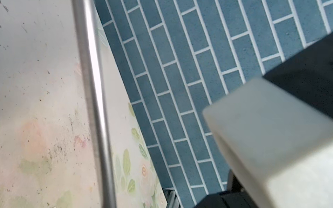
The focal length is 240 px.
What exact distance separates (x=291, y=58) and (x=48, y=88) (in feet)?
1.066

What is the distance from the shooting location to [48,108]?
0.315 meters

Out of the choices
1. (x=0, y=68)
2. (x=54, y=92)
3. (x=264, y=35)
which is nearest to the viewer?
(x=0, y=68)

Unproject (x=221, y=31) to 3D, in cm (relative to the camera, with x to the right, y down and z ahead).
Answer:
(11.7, -15.2, 55.7)

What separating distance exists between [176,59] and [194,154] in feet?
0.771

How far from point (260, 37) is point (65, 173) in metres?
0.463

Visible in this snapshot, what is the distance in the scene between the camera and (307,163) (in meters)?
0.059

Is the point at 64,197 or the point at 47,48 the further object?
the point at 47,48

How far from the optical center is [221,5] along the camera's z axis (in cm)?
54.3

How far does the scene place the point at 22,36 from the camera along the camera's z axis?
0.972 feet

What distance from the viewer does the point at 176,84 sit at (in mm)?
613

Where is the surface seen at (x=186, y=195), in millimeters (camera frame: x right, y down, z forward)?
(45, 230, 690)

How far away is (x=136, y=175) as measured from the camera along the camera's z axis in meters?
0.516

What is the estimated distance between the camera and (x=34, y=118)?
28.7cm

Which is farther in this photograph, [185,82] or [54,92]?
[185,82]

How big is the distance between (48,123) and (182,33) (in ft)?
1.254

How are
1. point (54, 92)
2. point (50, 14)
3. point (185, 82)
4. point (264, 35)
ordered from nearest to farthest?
point (54, 92), point (50, 14), point (264, 35), point (185, 82)

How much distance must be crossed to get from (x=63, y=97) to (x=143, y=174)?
0.271m

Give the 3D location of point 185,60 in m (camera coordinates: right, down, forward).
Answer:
(0.041, -0.098, 0.592)

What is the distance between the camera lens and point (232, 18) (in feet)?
1.790

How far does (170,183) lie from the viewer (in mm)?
692

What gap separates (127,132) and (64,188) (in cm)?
22.4
